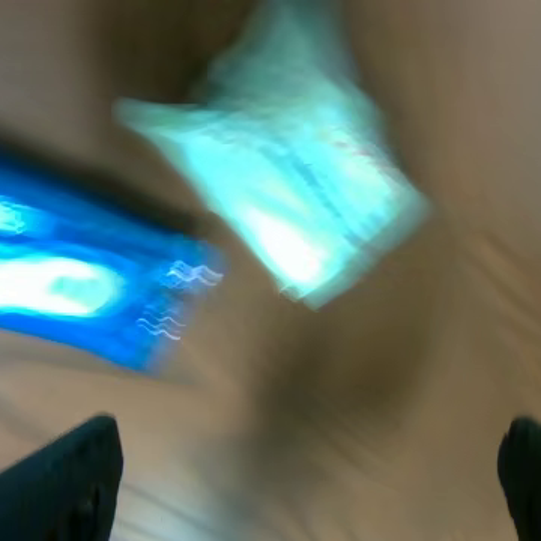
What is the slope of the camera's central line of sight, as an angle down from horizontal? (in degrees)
50
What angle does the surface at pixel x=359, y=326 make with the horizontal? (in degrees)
0
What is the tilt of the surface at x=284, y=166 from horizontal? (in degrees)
12
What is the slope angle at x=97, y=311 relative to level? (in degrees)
6
